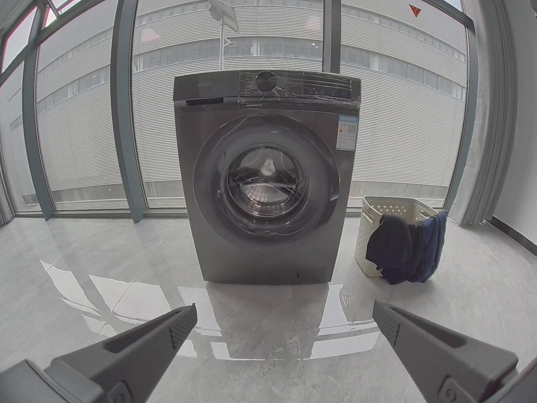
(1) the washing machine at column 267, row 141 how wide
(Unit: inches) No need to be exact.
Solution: 23 in
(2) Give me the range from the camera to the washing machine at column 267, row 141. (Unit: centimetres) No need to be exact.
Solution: 55 cm
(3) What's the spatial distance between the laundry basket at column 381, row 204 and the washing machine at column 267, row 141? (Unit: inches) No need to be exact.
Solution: 28 in
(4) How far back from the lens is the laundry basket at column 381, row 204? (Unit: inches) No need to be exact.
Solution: 37 in
